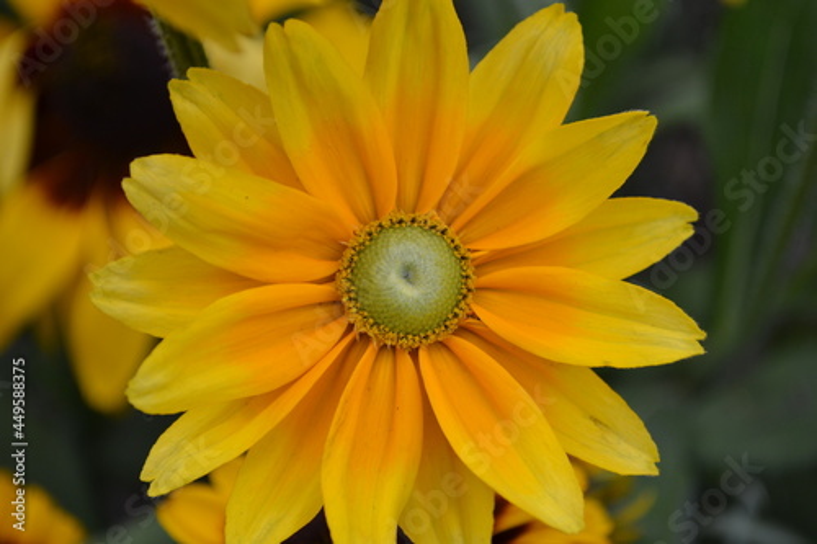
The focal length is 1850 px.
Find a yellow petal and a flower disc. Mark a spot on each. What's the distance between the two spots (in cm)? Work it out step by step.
Yellow petal: pixel (584, 317), depth ≈ 29.0 cm
Flower disc: pixel (406, 280), depth ≈ 28.9 cm
Gap across the image ≈ 2.9 cm
Depth gap = 29.0 - 28.9 = 0.1 cm
Distance = √(gap across the image² + depth gap²) = √(2.9² + 0.1²) = 2.9 cm
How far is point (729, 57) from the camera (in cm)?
41.0
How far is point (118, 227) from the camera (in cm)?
36.4
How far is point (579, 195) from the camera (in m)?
0.289
